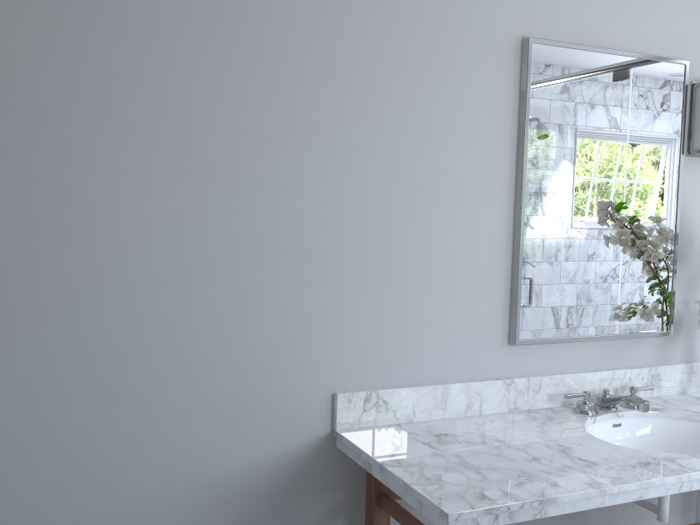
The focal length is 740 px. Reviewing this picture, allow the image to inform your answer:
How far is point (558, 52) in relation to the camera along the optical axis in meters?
2.36

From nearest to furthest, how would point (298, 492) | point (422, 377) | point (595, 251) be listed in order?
point (298, 492)
point (422, 377)
point (595, 251)

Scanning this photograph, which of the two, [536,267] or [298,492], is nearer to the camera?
[298,492]

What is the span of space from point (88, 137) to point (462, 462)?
1256mm

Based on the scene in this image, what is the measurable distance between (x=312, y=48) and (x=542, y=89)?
2.56ft

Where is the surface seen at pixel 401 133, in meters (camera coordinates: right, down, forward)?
(0.15, -0.38, 2.19)

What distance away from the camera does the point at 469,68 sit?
226 centimetres

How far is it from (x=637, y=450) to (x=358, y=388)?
80 centimetres

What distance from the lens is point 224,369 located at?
2.02 meters

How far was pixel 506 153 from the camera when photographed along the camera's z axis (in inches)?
92.3

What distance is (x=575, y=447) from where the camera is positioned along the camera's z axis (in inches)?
81.7

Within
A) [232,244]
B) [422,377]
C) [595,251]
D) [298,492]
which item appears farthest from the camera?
[595,251]

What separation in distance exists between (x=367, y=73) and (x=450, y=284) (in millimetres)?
688

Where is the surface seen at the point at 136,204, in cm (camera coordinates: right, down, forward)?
(-55, -15, 189)

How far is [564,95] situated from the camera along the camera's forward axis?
2.39 m

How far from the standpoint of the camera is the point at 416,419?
7.43 feet

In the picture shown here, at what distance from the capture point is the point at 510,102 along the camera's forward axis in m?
2.33

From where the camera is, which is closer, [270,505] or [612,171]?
[270,505]

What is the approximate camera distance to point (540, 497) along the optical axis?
5.58ft

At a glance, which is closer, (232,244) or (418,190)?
(232,244)

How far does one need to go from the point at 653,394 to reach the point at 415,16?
1579mm

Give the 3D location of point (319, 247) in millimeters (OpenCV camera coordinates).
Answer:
(-87, -44, 2109)

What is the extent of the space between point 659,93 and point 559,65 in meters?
0.44
